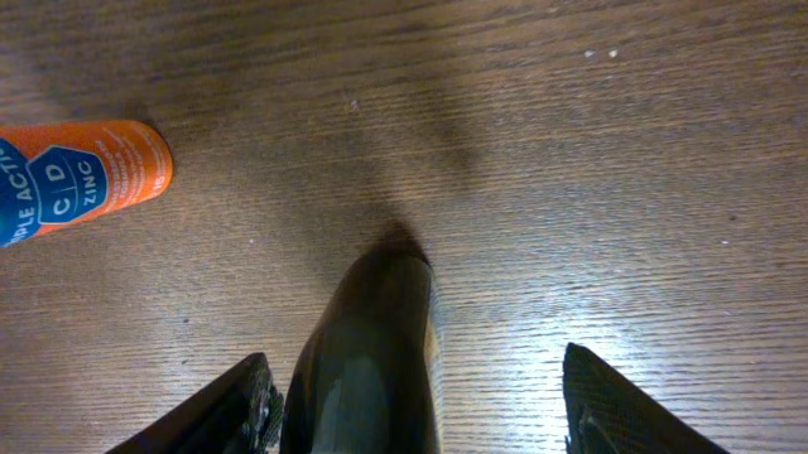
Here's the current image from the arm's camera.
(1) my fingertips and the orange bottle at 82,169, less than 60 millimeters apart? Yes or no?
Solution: no
